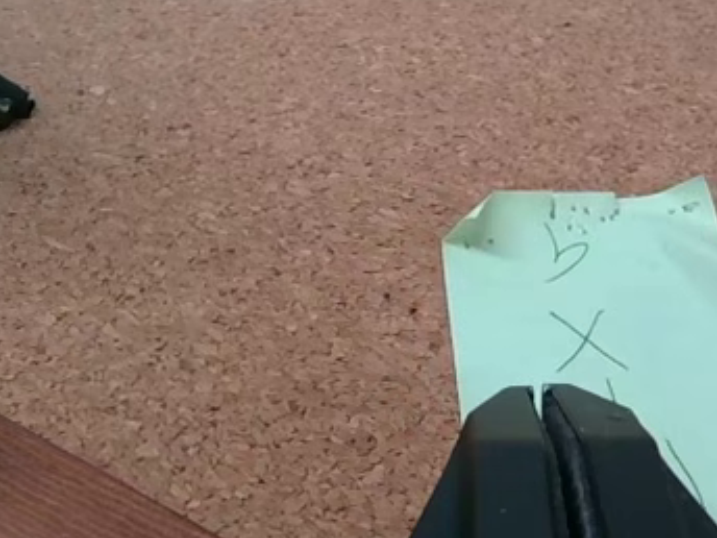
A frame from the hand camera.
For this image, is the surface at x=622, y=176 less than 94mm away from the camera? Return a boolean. False
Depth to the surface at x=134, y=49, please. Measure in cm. 22.5cm
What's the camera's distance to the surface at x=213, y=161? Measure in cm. 18.2cm
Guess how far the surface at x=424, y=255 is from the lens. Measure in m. 0.153m
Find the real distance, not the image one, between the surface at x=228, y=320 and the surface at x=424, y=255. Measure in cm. 3.7cm
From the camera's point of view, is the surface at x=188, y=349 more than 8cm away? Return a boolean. True
